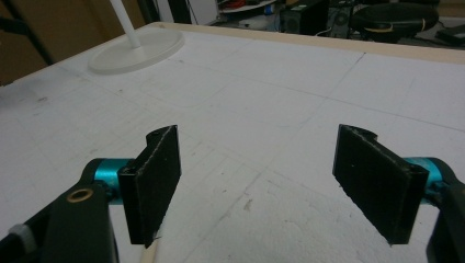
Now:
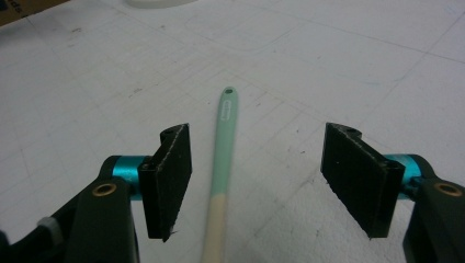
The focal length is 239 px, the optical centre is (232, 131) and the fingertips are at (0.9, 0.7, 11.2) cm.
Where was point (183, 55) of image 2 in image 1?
[136, 115]
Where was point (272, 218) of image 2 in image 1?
[195, 250]
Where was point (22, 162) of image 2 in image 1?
out of view
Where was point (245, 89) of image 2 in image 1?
[184, 141]
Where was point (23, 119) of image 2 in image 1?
out of view
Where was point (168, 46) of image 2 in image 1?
[123, 108]
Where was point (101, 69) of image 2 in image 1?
[62, 134]
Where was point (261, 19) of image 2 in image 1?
[204, 77]
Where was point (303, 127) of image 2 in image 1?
[227, 169]
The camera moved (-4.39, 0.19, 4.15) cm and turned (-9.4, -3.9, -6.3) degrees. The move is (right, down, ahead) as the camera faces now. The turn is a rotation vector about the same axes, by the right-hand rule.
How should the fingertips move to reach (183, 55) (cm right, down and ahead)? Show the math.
Match in image 1: (136, 115)
Lens distortion: small
With the camera's turn undone = (136, 115) rotated by (9.4, 3.9, 6.3) degrees = (157, 66)
Parallax in x = 157 - 183 = -26 px
Pixels from centre = 157 - 232 = -75 px
Depth = (focal length * move right - pixels from centre * move ahead) / parallax = (239 * (-4.39) - (-75) * 4.15) / (-26) = (-1049.21 - (-311.25)) / (-26) = -737.96 / (-26) = 28.4 cm
Right of the camera = (x - centre x) * depth / focal length = (183 - 232) * 28.4 / 239 = -5.8 cm
Down from the camera = (y - centre y) * depth / focal length = (55 - 131) * 28.4 / 239 = -9.0 cm
Offset = (right, down, depth) - fingertips = (-5.8, -9.0, 28.4) - (0.9, 0.7, 11.2) = (-6.7, -9.7, 17.2) cm
Would the fingertips close on that exact spot? no
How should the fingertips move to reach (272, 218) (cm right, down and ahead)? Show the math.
Match in image 1: (195, 250)
Lens distortion: small
With the camera's turn undone = (195, 250) rotated by (9.4, 3.9, 6.3) degrees = (203, 200)
Parallax in x = 203 - 272 = -69 px
Pixels from centre = 203 - 232 = -29 px
Depth = (focal length * move right - pixels from centre * move ahead) / parallax = (239 * (-4.39) - (-29) * 4.15) / (-69) = (-1049.21 - (-120.35)) / (-69) = -928.86 / (-69) = 13.5 cm
Right of the camera = (x - centre x) * depth / focal length = (272 - 232) * 13.5 / 239 = 2.3 cm
Down from the camera = (y - centre y) * depth / focal length = (218 - 131) * 13.5 / 239 = 4.9 cm
Offset = (right, down, depth) - fingertips = (2.3, 4.9, 13.5) - (0.9, 0.7, 11.2) = (1.4, 4.2, 2.3) cm
Would the fingertips close on that exact spot? no
